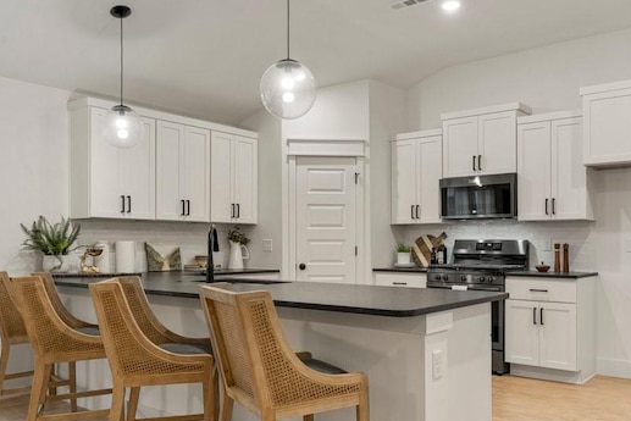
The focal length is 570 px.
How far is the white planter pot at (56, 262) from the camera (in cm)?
452.0
